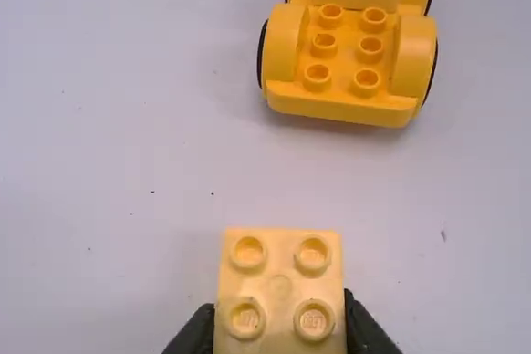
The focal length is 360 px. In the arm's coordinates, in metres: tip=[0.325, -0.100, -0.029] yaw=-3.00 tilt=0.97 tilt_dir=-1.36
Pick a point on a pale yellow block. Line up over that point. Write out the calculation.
Pale yellow block: at (280, 317)
Going straight down, the gripper lands at: (280, 322)
Error right in the image ≈ 0.001 m
Error up in the image ≈ 0.000 m
Image right, in the arm's axes = (cos(yaw), sin(yaw)) = (cos(-3.00), sin(-3.00)) = (-0.990, -0.141)
Image up, in the arm's axes = (-sin(yaw), cos(yaw)) = (0.141, -0.990)
Move = error right × image right + error up × image up = 0.001 × (-0.990, -0.141) + 0.000 × (0.141, -0.990) = (-0.001, 0.000) m
Goal = tip + move = (0.325, -0.100) + (-0.001, 0.000) = (0.324, -0.100) m
Distance to move = √((-0.001)² + 0.000²) = 0.001 m
Lined up before the move (within 0.02 m)? 0.001 < 0.02, so yes
